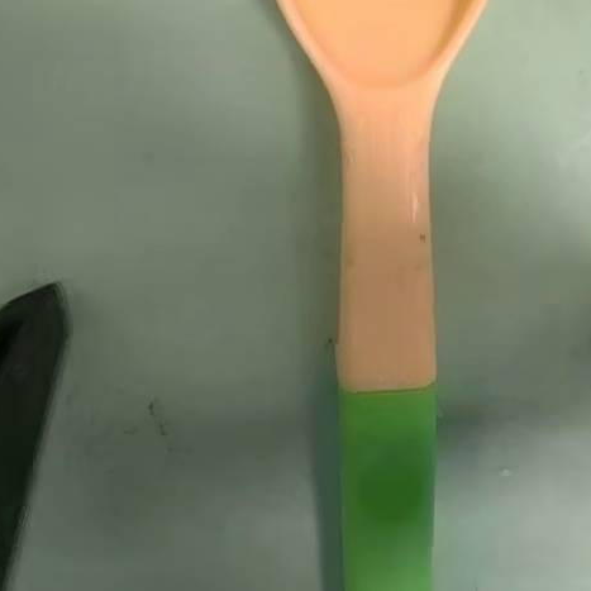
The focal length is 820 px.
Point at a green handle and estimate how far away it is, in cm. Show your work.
Location: (385, 419)
Edge pixels: (343, 574), (430, 572)
Apparent size = √((430 − 343)² + (574 − 572)²) = 87 px
Real size ≈ 1.3 cm
Distance from the camera = focal length × real size / apparent size = 820 × 1.3 / 87 = 12.3 cm
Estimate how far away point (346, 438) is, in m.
0.113
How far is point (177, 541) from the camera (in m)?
0.134
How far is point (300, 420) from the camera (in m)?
0.126
